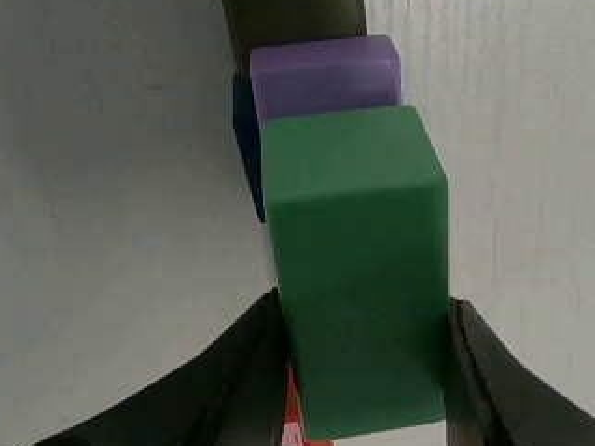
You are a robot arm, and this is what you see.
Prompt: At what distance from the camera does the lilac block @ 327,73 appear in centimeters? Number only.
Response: 14.7

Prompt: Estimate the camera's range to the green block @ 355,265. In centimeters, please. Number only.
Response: 12.7

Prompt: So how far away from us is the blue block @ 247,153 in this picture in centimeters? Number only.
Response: 17.0

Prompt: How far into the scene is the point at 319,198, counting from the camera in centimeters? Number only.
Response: 12.0

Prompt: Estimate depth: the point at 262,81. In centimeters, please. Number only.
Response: 14.9

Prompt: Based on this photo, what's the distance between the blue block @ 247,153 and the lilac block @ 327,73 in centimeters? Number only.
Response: 3.2

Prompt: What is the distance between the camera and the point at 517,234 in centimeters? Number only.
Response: 22.4

